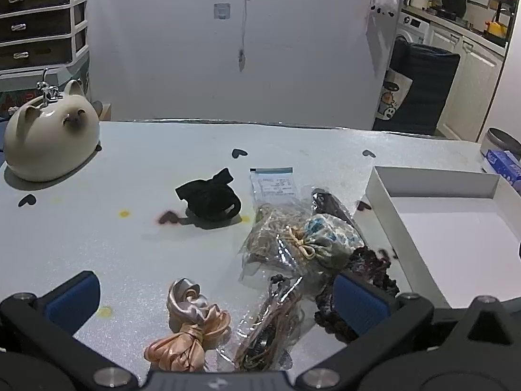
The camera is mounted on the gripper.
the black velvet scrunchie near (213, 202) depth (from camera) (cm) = 45.4
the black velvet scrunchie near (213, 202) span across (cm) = 6.2
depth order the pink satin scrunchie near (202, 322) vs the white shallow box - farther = white shallow box
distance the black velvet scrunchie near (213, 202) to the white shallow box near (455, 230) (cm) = 38.9
